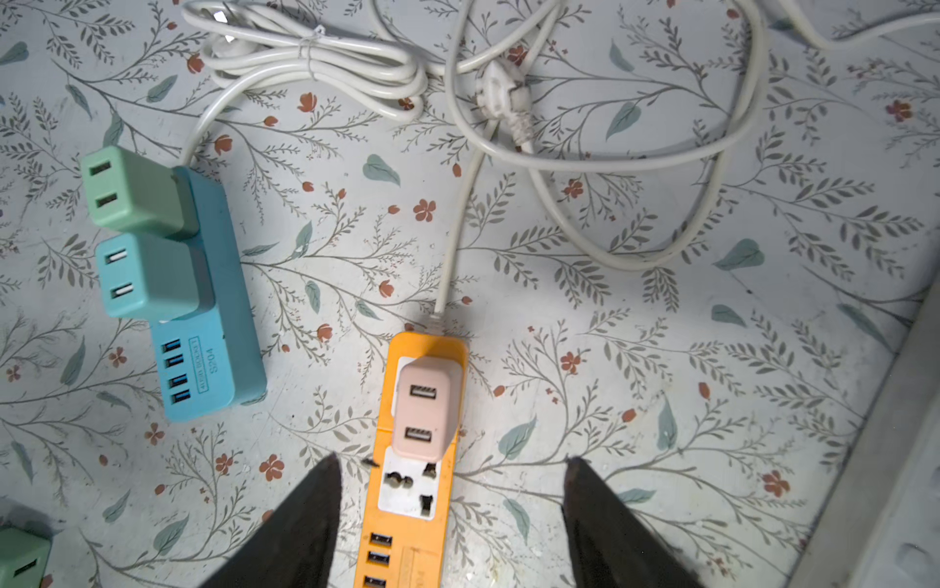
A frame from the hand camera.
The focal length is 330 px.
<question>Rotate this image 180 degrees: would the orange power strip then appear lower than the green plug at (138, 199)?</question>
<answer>No</answer>
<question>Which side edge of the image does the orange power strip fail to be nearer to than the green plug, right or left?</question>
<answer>Left</answer>
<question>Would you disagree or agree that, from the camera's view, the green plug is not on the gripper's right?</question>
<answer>Agree</answer>
